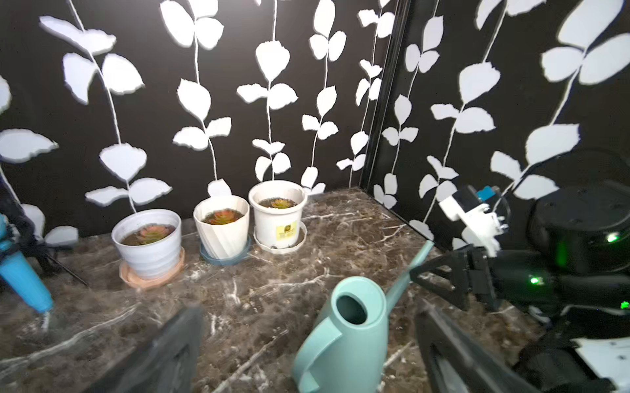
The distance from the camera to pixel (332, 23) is 72.6 centimeters.
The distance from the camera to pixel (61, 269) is 55.1 centimeters.
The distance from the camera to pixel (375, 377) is 34.4 centimeters.
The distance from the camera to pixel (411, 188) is 88.2 centimeters.
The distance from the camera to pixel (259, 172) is 82.0 centimeters.
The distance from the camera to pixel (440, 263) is 29.8 centimeters.
